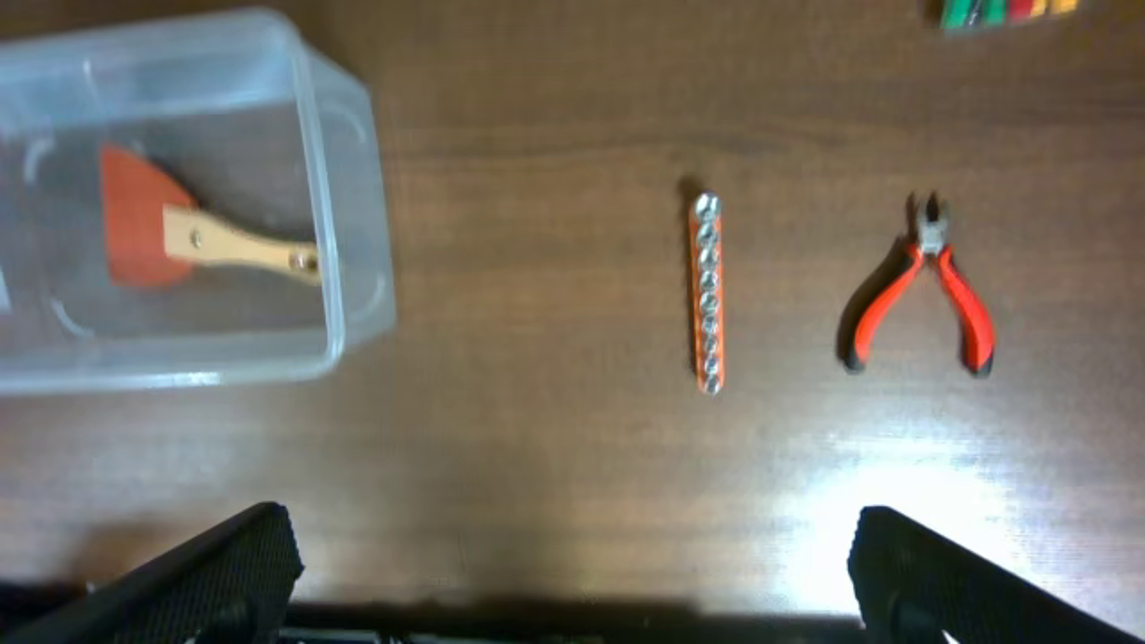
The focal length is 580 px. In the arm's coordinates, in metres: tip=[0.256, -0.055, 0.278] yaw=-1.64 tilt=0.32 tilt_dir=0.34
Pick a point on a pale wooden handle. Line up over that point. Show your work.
Pale wooden handle: at (204, 240)
Going straight down, the gripper lands at: (628, 315)
Offset right in the picture ≈ -0.289 m
Offset up in the picture ≈ 0.048 m
Picture right, in the arm's axes = (cos(yaw), sin(yaw)) = (cos(-1.64), sin(-1.64)) = (-0.069, -0.998)
Picture up, in the arm's axes = (-sin(yaw), cos(yaw)) = (0.998, -0.069)
Move = offset right × picture right + offset up × picture up = -0.289 × (-0.069, -0.998) + 0.048 × (0.998, -0.069) = (0.068, 0.285) m
Goal = tip + move = (0.256, -0.055) + (0.068, 0.285) = (0.324, 0.230) m
Length of the move = √(0.068² + 0.285²) = 0.293 m
Lined up before moving (within 0.02 m)? 0.293 ≥ 0.02, so no
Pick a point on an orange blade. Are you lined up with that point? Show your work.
Orange blade: at (140, 188)
Going straight down, the gripper lands at: (628, 315)
Offset right in the picture ≈ -0.337 m
Offset up in the picture ≈ 0.084 m
Picture right, in the arm's axes = (cos(yaw), sin(yaw)) = (cos(-1.64), sin(-1.64)) = (-0.069, -0.998)
Picture up, in the arm's axes = (-sin(yaw), cos(yaw)) = (0.998, -0.069)
Move = offset right × picture right + offset up × picture up = -0.337 × (-0.069, -0.998) + 0.084 × (0.998, -0.069) = (0.107, 0.331) m
Goal = tip + move = (0.256, -0.055) + (0.107, 0.331) = (0.363, 0.276) m
Length of the move = √(0.107² + 0.331²) = 0.348 m
Lined up (within 0.02 m)? 0.348 ≥ 0.02, so no
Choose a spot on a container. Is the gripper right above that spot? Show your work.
Container: at (204, 90)
Going straight down, the gripper lands at: (628, 315)
Offset right in the picture ≈ -0.283 m
Offset up in the picture ≈ 0.148 m
Picture right, in the arm's axes = (cos(yaw), sin(yaw)) = (cos(-1.64), sin(-1.64)) = (-0.069, -0.998)
Picture up, in the arm's axes = (-sin(yaw), cos(yaw)) = (0.998, -0.069)
Move = offset right × picture right + offset up × picture up = -0.283 × (-0.069, -0.998) + 0.148 × (0.998, -0.069) = (0.167, 0.272) m
Goal = tip + move = (0.256, -0.055) + (0.167, 0.272) = (0.423, 0.217) m
Length of the move = √(0.167² + 0.272²) = 0.319 m
Lined up (within 0.02 m)? 0.319 ≥ 0.02, so no
